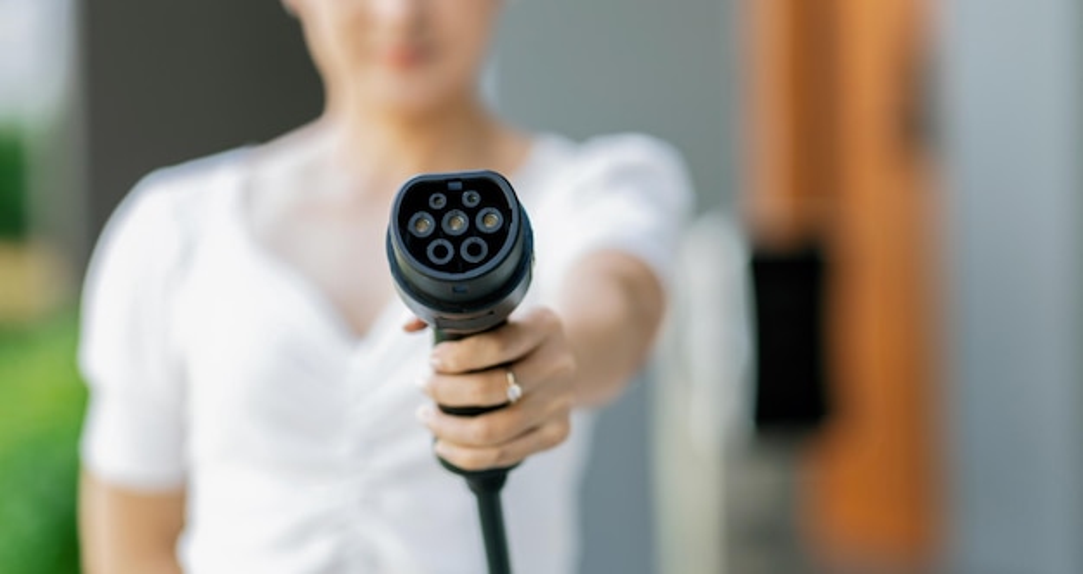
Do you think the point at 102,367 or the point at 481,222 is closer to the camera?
I'd say the point at 481,222.
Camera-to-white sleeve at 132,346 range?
Approximately 5.7 ft.
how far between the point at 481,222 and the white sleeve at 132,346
Roughly 1.9 ft.
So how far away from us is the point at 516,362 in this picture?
Somewhere near 4.4 ft.
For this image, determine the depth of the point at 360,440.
The depth is 5.5 ft.
